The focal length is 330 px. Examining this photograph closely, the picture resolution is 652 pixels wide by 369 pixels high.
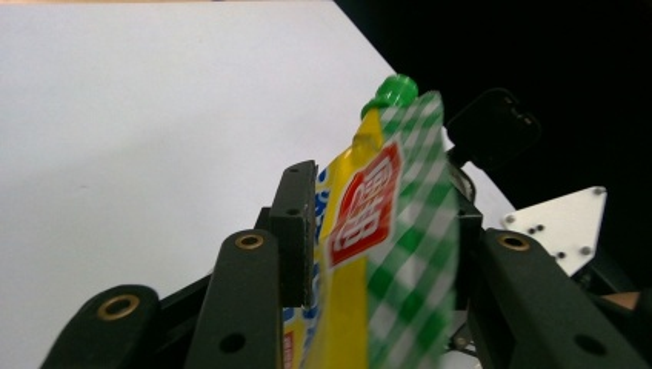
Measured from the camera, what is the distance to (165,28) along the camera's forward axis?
334mm

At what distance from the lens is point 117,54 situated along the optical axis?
28.7cm

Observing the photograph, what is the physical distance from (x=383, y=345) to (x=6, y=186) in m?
0.240

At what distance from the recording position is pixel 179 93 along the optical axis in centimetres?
30.3

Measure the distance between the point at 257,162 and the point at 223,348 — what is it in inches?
10.80

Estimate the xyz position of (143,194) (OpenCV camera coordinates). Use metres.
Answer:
(-0.131, 0.007, 0.239)

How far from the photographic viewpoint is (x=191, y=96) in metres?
0.310

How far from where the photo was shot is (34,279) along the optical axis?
0.182 meters

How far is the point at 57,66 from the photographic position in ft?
0.821

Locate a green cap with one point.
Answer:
[395, 91]

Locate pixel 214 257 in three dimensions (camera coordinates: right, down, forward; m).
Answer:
(-0.082, 0.054, 0.245)

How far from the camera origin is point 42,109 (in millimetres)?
229

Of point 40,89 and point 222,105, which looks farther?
point 222,105

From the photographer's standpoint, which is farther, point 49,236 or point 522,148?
point 522,148

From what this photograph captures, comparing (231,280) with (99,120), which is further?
(99,120)

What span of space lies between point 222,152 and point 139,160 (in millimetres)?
68

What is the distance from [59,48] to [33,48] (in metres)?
0.016

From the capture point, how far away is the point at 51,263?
0.621 feet
